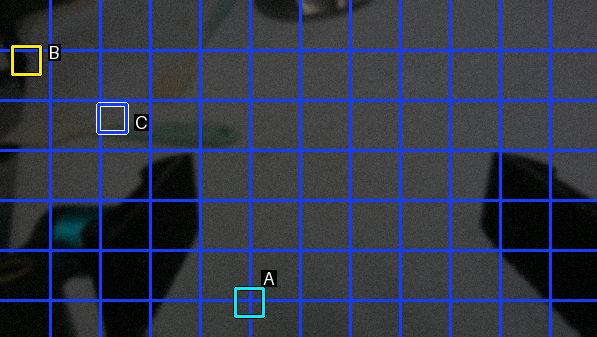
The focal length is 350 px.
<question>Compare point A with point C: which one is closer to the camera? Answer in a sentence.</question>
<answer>Of point A and point C, nearest the camera position is point A.</answer>
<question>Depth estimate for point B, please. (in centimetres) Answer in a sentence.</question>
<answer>Point B lies at roughly 37.7 cm from the camera.</answer>
